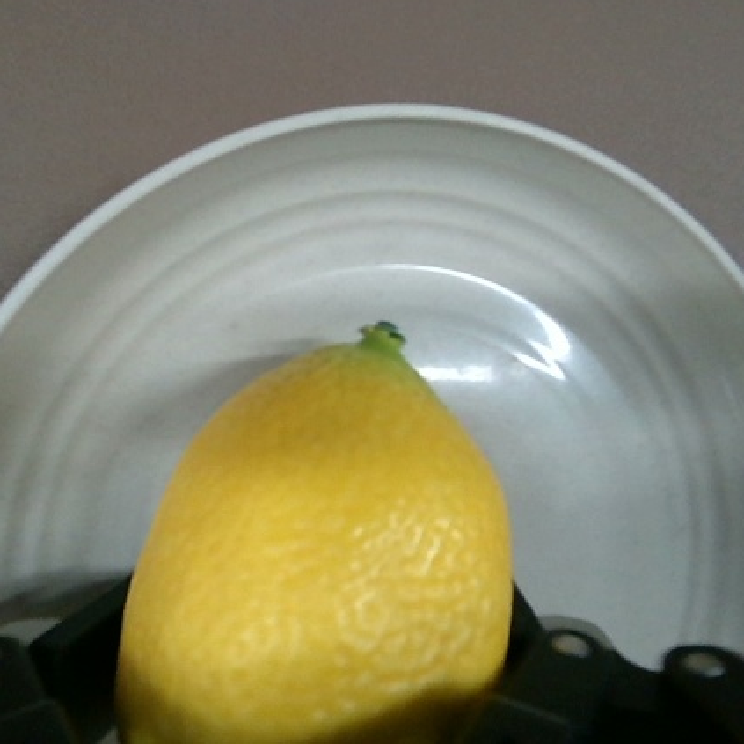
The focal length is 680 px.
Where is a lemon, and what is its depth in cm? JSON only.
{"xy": [320, 593], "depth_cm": 9.1}
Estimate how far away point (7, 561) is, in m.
0.124
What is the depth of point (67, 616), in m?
0.120
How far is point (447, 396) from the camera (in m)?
0.154
